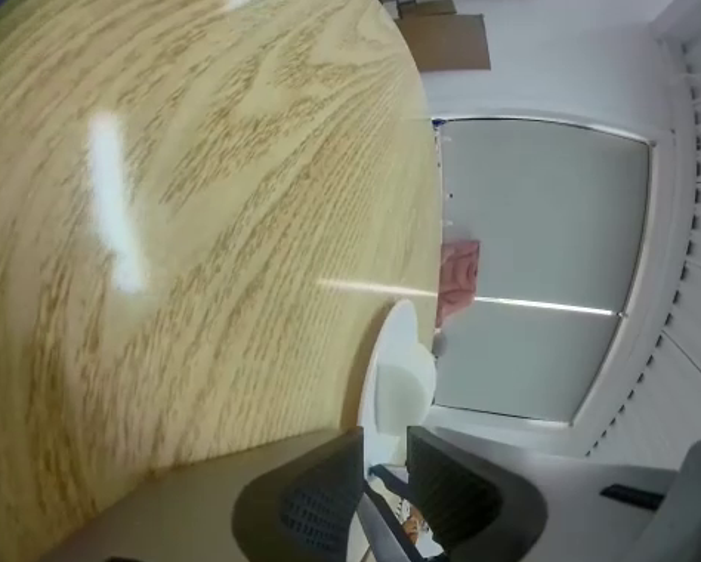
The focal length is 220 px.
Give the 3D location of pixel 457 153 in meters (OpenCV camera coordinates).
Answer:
(0.894, -1.174, 1.756)

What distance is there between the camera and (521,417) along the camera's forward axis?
204.6 centimetres

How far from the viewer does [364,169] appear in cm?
11.9

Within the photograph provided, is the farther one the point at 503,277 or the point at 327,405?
the point at 503,277

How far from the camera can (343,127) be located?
0.316ft

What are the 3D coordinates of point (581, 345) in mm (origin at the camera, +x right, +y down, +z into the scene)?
(2420, 588, 1534)

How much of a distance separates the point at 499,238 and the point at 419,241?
2.008 meters

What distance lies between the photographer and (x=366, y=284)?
0.132 metres

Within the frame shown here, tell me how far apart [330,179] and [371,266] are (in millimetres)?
60

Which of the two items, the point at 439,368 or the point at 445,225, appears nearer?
the point at 445,225

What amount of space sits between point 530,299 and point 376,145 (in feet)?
7.795

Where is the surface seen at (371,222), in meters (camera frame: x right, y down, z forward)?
(0.012, -0.035, 0.134)

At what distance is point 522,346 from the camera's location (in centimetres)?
188.2

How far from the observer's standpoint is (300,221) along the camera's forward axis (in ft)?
0.276

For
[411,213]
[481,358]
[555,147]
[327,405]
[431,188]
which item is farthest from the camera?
[481,358]

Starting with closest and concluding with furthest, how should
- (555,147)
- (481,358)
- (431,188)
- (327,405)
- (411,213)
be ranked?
(327,405), (411,213), (431,188), (555,147), (481,358)

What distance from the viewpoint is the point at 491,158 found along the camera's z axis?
163.8 cm

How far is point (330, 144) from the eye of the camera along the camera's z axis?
90mm

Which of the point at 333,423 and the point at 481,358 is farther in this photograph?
the point at 481,358

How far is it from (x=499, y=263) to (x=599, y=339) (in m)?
1.456

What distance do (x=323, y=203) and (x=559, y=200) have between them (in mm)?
2348

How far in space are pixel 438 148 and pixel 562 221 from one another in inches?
50.55

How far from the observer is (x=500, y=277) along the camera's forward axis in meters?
1.853
